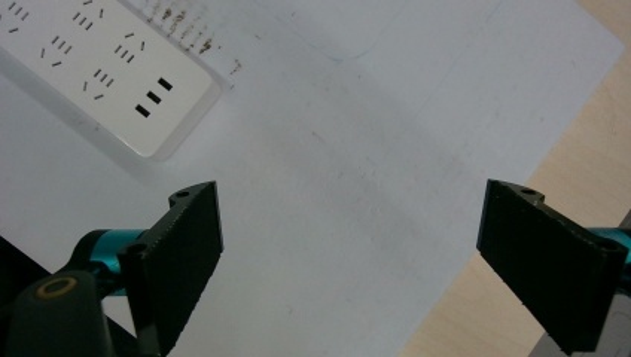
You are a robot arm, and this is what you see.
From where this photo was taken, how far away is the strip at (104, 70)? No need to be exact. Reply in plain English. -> From the lens, the strip at (104, 70) is about 26 cm away.
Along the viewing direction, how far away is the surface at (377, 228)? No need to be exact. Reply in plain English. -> The surface at (377, 228) has a depth from the camera of 29 cm.
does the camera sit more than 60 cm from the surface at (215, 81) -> No.
